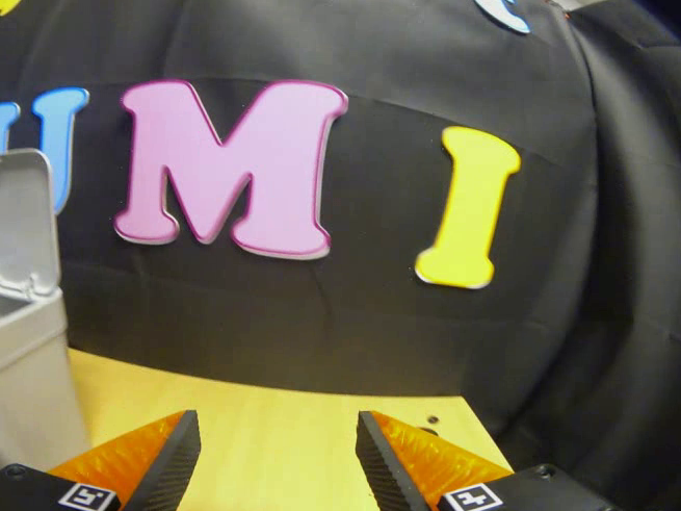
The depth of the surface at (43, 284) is 26 cm.
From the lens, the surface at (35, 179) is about 23 cm away.
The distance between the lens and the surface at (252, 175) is 45 cm.
